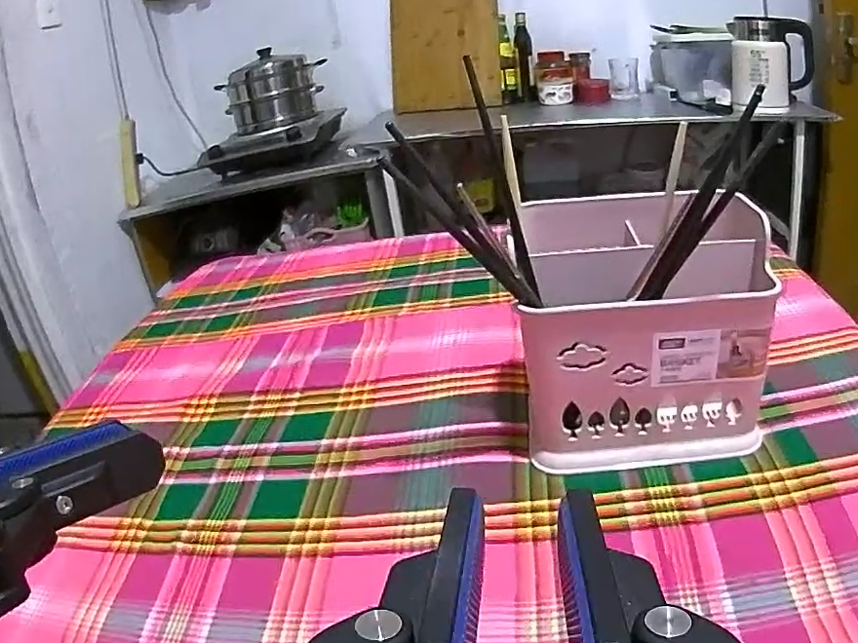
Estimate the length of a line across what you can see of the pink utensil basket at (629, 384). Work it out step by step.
Real size ≈ 17.2 cm
Opposite edges: (640, 195), (662, 464)
Size in pixels = √((662 - 640)² + (464 - 195)²) = 270 px
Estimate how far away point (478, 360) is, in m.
0.478
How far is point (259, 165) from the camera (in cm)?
134.5
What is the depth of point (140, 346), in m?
0.579
